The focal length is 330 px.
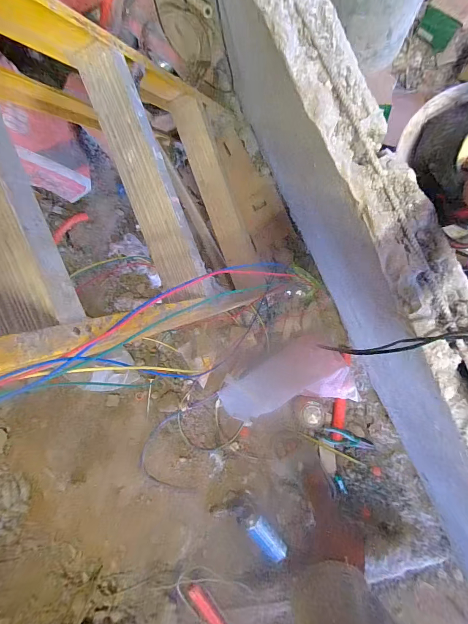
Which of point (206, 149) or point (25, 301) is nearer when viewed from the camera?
point (25, 301)

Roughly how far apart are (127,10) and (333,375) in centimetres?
114.9

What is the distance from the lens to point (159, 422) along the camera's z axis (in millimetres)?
1158

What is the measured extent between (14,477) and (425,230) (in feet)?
4.981

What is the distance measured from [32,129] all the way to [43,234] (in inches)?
29.81

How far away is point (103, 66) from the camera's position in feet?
1.943

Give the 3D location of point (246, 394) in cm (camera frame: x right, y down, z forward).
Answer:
(3.8, 25.2, 99.9)

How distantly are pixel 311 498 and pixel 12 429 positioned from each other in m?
1.093

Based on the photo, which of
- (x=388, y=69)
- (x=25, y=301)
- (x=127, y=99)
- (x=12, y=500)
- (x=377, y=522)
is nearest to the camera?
(x=25, y=301)

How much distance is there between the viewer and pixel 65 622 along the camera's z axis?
1.218 m

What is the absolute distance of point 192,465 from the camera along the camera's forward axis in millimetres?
1168

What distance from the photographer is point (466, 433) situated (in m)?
0.544

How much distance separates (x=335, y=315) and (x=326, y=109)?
0.674 m

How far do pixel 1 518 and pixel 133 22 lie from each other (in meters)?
1.730

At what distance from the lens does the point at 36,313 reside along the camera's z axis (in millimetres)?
342

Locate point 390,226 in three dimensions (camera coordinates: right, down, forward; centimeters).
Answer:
(25.4, -14.0, 53.5)

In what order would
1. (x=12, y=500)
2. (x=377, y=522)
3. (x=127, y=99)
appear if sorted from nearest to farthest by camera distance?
(x=127, y=99) < (x=377, y=522) < (x=12, y=500)

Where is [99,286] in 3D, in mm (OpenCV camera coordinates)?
(-479, -93, 1176)

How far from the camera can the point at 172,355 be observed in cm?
116.8

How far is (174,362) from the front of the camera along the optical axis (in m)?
1.167

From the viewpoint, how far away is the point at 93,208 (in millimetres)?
1170

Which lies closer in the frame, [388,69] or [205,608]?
[388,69]

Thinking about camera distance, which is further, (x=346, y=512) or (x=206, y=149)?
(x=346, y=512)
